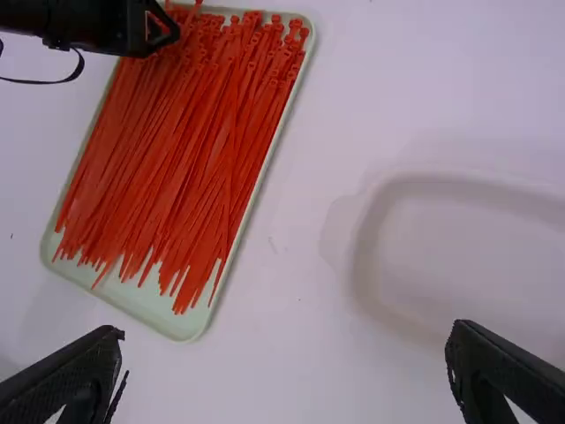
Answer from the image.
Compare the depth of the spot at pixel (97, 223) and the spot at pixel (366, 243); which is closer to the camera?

the spot at pixel (366, 243)

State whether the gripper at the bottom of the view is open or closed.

The gripper is open, with its two black fingers spread wide apart.

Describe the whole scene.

A pale tray filled with many red zip ties sits on a white surface at the left, with a black device reaching over its top end. An empty white tray lies at the right, partly out of view. Two black gripper fingers show at the bottom corners.

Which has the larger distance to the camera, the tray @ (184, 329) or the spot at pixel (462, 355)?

the tray @ (184, 329)

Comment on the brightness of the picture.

The picture is brightly lit, with the white surface and the pale tray on the right looking washed out.

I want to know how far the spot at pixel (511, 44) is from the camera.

12.3 inches

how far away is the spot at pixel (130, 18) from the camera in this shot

12.6 inches

